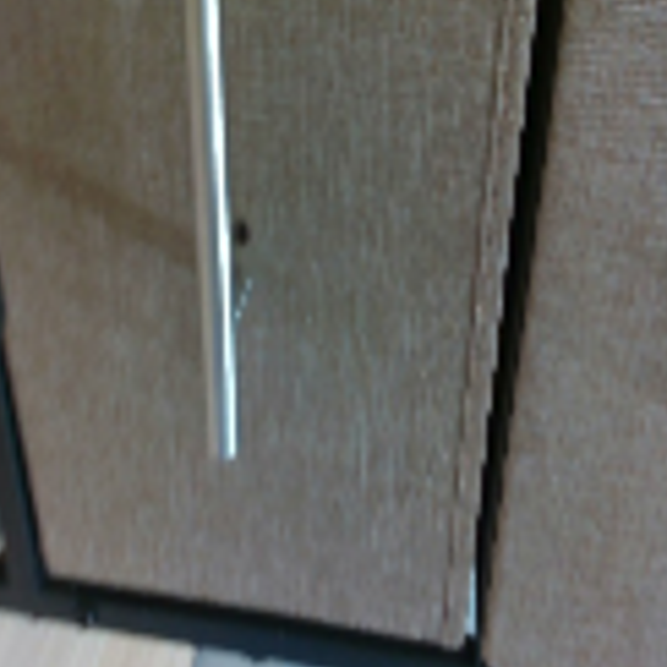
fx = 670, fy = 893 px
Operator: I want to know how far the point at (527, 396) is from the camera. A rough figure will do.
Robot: ~23 centimeters
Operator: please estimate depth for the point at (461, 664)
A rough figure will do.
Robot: ~29 centimeters
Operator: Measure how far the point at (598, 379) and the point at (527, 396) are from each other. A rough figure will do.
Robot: ~2 centimeters
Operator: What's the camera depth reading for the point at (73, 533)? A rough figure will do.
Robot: ~29 centimeters
